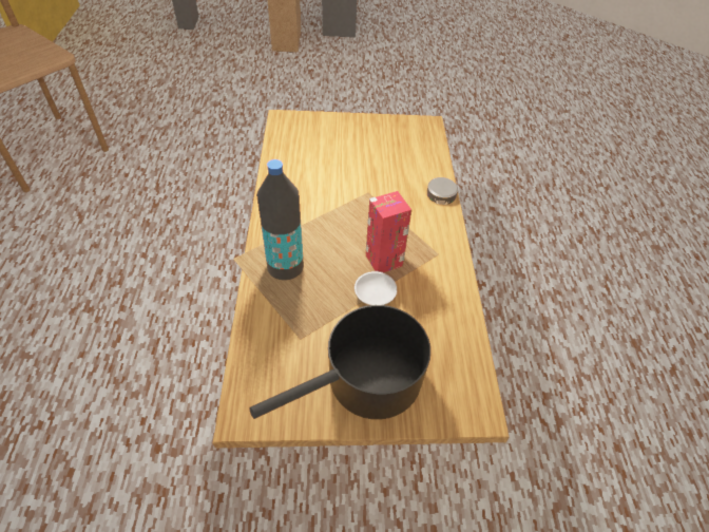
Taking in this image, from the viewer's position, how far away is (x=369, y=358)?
1.112 m

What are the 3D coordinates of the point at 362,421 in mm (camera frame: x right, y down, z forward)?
(16, 306, 1024)

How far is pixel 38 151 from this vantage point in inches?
98.08

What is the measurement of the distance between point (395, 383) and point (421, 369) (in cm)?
6.2

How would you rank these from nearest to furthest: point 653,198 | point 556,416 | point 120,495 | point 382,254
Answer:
point 382,254 → point 120,495 → point 556,416 → point 653,198

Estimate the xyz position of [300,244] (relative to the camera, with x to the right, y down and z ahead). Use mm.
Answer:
(-122, -50, 1192)

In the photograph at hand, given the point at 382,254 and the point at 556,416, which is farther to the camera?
the point at 556,416

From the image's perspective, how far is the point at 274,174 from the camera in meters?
1.040

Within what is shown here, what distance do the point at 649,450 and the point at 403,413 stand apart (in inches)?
42.77

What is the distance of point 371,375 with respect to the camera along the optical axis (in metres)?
1.086

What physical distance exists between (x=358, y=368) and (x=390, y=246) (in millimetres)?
295

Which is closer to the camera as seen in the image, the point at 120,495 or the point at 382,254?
the point at 382,254

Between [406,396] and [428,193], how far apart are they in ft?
2.139

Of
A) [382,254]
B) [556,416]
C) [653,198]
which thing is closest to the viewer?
[382,254]

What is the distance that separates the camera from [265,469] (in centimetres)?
157.2

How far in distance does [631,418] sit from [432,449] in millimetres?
698

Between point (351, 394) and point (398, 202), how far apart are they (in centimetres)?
43.5

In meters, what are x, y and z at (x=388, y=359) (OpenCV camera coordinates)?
(0.074, 0.200, 1.111)

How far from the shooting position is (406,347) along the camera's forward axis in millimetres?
1128

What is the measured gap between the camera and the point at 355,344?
1133mm

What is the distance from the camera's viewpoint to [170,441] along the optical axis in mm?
1621

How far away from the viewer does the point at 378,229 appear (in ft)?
3.829
